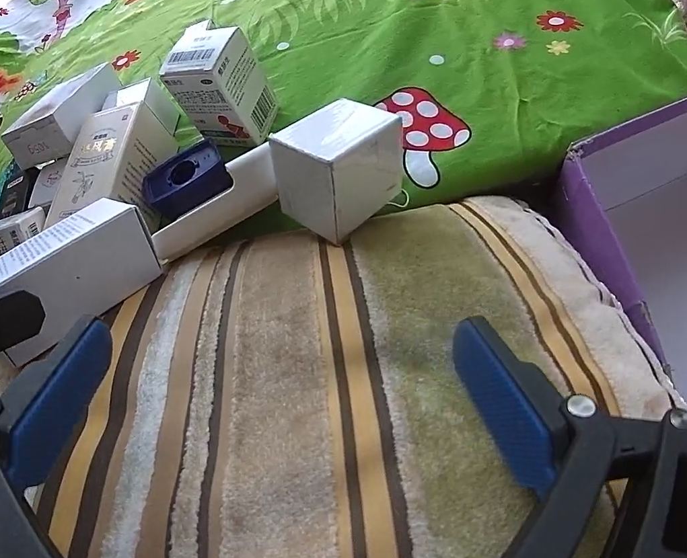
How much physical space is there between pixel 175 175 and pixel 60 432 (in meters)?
0.185

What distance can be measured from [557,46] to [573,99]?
51 millimetres

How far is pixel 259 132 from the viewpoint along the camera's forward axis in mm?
236

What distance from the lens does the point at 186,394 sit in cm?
11.7

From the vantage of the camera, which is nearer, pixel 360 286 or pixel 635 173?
pixel 360 286

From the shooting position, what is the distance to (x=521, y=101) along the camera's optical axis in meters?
0.214

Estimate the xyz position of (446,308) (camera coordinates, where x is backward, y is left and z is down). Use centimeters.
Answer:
(-13.0, -3.3, 1.0)

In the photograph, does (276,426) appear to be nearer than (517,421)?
No

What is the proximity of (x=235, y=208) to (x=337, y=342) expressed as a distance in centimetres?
8.6

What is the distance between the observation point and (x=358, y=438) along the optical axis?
0.100 meters

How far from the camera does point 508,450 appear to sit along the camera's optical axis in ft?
0.269

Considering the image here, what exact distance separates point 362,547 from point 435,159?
0.187m

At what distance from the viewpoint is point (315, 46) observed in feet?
0.887

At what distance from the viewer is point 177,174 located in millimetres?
226

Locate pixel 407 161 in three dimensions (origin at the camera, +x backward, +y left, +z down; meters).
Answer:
(-0.217, -0.036, -0.062)

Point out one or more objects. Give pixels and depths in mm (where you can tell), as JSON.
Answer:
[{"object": "dark blue case", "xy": [186, 176]}, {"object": "green cartoon cloth", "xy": [480, 47], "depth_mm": 235}, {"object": "white cube", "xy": [336, 176], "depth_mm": 143}]

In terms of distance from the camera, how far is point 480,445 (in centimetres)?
9.4
